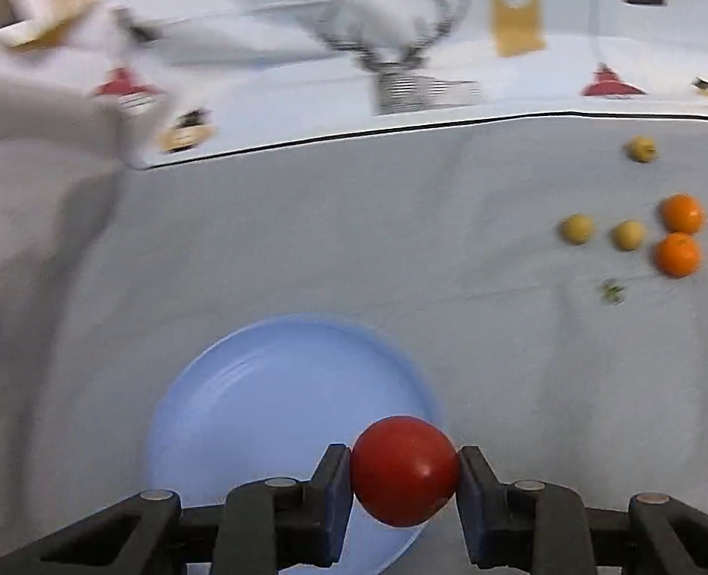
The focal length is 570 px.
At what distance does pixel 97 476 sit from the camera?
0.358 m

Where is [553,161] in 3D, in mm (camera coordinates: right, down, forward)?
(191, -125, 516)

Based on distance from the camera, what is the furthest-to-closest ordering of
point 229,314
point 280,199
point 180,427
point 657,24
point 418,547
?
1. point 657,24
2. point 280,199
3. point 229,314
4. point 180,427
5. point 418,547

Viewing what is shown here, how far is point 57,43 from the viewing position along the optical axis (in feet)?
1.520

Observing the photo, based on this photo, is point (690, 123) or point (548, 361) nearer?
point (548, 361)

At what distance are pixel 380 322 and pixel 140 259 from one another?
225 millimetres

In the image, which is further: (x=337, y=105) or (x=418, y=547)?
(x=337, y=105)

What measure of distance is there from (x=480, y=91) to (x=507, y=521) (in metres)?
0.563

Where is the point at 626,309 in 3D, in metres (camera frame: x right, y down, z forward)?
(0.215, 0.016, 0.413)

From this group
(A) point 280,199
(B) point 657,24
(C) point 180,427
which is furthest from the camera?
(B) point 657,24

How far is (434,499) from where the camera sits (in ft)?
0.430

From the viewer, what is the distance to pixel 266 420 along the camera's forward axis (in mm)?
382

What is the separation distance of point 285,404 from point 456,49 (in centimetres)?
45.2

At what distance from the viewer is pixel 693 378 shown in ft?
1.206

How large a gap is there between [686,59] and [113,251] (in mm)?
695

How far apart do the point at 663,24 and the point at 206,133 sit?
1.850ft

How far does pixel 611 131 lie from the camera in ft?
1.764

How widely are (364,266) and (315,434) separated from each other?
15.0 cm

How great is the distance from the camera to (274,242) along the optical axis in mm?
486

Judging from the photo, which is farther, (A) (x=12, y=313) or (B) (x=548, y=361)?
(B) (x=548, y=361)

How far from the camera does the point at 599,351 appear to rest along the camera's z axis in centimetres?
39.3

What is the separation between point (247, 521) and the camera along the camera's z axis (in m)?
0.086

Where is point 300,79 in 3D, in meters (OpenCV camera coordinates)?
(-0.063, -0.236, 0.612)
